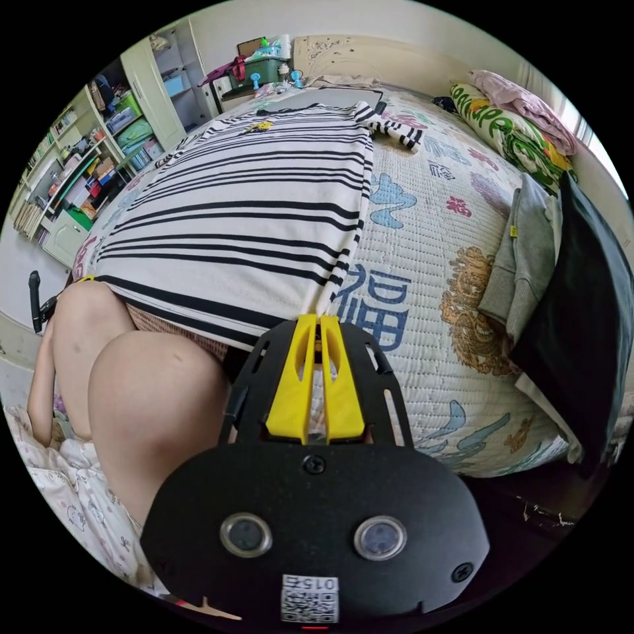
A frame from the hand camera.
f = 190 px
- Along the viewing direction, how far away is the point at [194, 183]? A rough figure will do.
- 308mm.
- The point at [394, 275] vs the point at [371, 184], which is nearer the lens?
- The point at [394, 275].
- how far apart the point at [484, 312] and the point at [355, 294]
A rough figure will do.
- 211mm.
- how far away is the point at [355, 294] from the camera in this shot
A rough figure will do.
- 247mm.
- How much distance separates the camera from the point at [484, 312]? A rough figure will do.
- 222mm.
